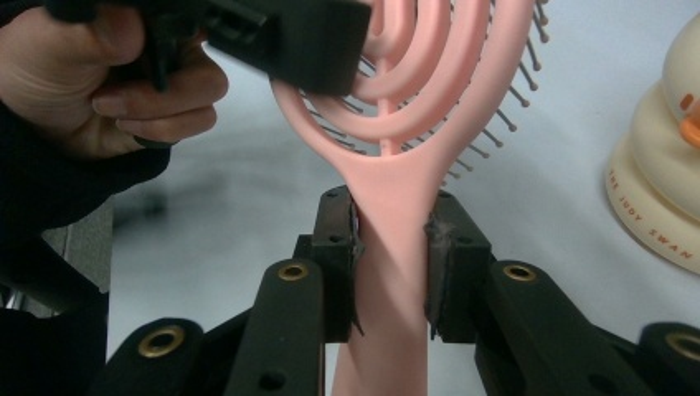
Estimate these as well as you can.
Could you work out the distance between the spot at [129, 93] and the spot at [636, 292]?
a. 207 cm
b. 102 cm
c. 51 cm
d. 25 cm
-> d
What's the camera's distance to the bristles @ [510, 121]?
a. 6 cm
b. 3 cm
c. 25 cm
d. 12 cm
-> c
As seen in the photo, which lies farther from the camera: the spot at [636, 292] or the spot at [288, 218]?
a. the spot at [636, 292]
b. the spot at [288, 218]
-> b
